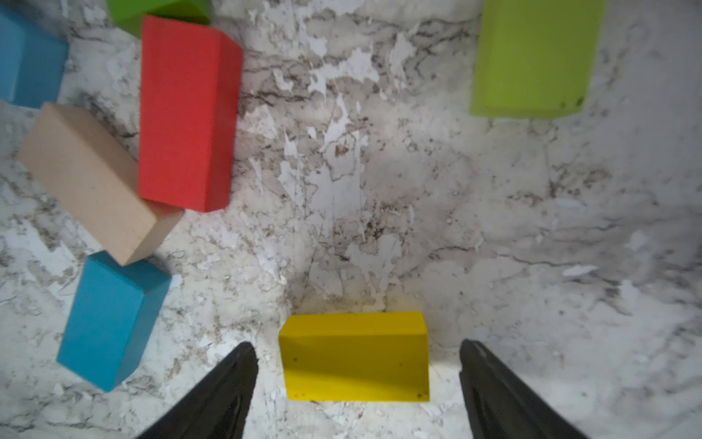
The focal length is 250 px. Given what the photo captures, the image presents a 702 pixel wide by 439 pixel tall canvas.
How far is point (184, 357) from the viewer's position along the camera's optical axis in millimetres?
126

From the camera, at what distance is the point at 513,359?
107 mm

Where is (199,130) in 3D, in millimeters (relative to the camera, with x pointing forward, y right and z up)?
(89, -56, 29)

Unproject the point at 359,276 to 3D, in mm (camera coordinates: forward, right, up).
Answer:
(108, 3, -24)

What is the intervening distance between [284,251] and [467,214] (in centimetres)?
7.9

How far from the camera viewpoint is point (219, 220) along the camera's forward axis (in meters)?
0.11

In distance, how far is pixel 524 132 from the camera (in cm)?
9.1

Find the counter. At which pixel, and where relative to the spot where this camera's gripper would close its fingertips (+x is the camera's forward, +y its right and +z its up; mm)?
[531, 227], offset (1, 70, 47)

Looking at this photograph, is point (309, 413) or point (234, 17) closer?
point (234, 17)

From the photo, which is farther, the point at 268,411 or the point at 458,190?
the point at 268,411

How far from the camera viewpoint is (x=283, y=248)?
109 mm

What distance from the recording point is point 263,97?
0.323 feet

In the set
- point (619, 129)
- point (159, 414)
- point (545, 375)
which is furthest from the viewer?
point (159, 414)

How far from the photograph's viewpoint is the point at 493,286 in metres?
0.10

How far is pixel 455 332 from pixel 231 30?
147 millimetres

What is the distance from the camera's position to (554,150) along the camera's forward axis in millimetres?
91

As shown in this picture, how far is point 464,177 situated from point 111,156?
0.14 m

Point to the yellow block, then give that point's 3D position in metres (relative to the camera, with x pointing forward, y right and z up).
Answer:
(355, 357), at (0.097, 0.001, -0.052)

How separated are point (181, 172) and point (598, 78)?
152 mm
